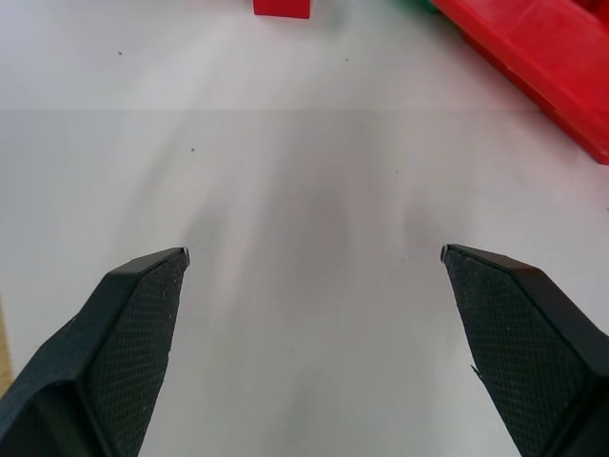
Does the spot at pixel (515, 320) appear closer to the camera than the spot at pixel (345, 274) in this picture? Return a boolean. Answer: True
Along the viewing direction, how far away is the spot at pixel (320, 353), in cm? Just the number. Answer: 13.4
Roughly how far is the spot at pixel (320, 353) from the spot at pixel (431, 420) in the actual scene, in cm? Just the number. Answer: 4.2
Please identify which of the spot at pixel (286, 107) and the spot at pixel (351, 365) is nearest the camera. Answer: spot at pixel (351, 365)
Camera distance of the spot at pixel (173, 288), in cm? Just the number. Answer: 9.3
Q: distance between the spot at pixel (286, 107) and the spot at pixel (351, 365), in cm? Just the number. Answer: 12.9
